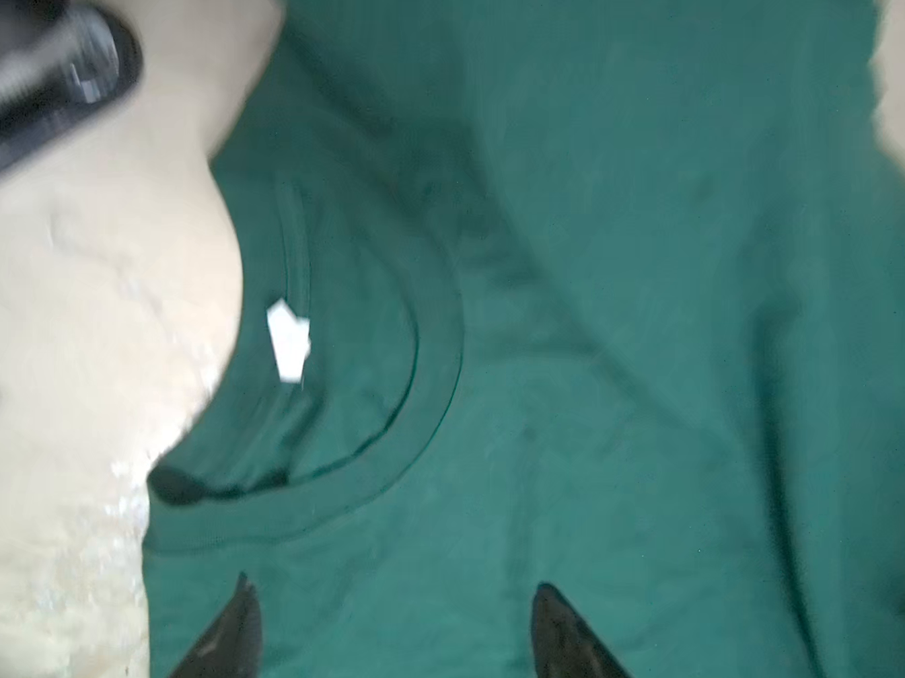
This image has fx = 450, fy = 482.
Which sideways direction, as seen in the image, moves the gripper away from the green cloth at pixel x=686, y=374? Left
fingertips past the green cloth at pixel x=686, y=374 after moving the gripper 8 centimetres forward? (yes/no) No
